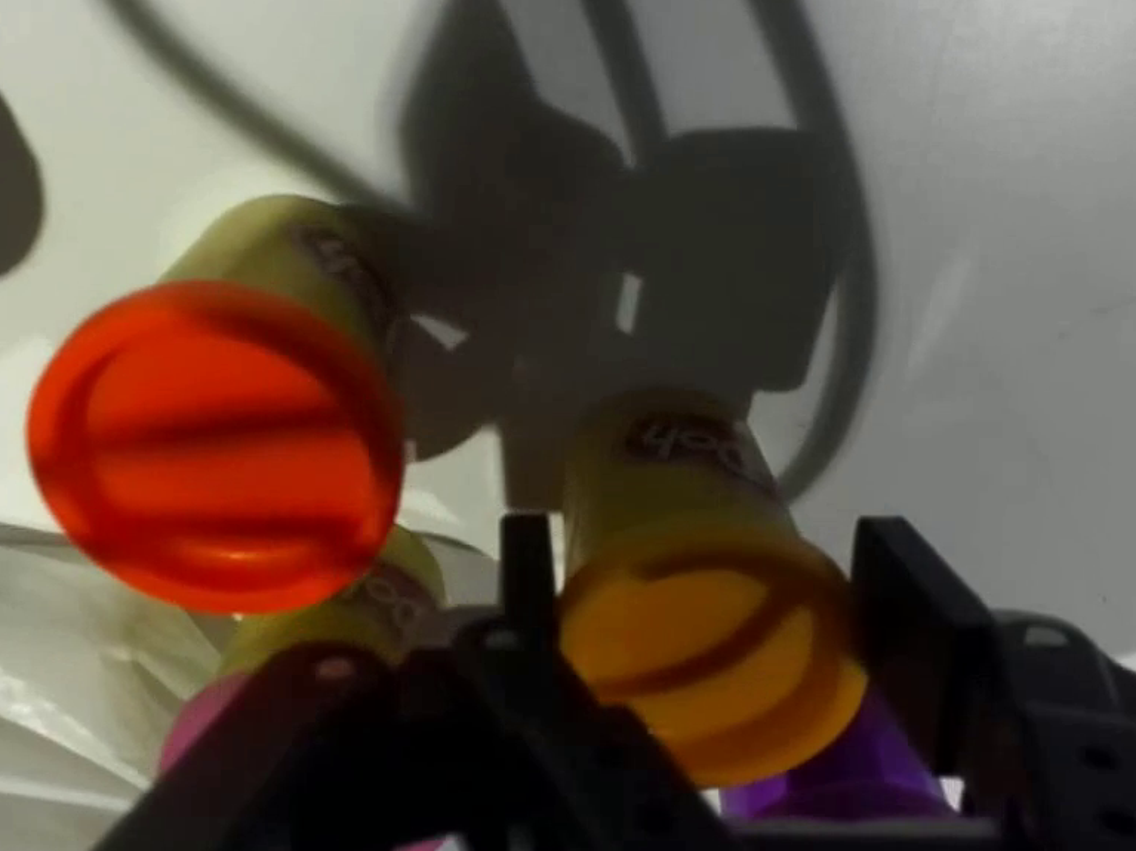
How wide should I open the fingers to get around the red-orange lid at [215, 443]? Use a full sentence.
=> The red-orange lid at [215, 443] has a width of 5.0 cm.
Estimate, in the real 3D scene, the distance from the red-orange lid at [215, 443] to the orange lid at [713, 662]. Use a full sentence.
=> Going straight from the red-orange lid at [215, 443] to the orange lid at [713, 662] covers 8.0 cm.
